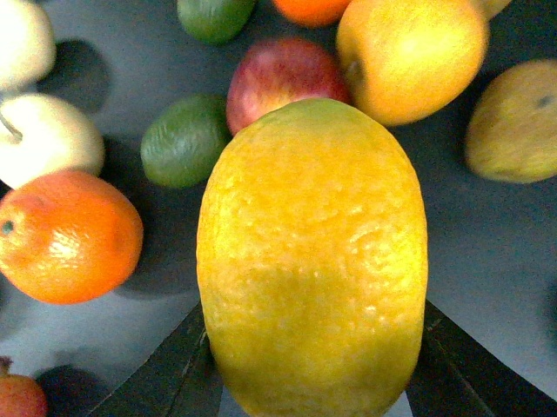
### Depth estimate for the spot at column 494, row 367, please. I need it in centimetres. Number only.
6.6

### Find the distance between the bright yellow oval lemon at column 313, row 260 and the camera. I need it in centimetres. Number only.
6.4

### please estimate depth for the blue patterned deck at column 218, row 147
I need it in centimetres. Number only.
no blue patterned deck in view

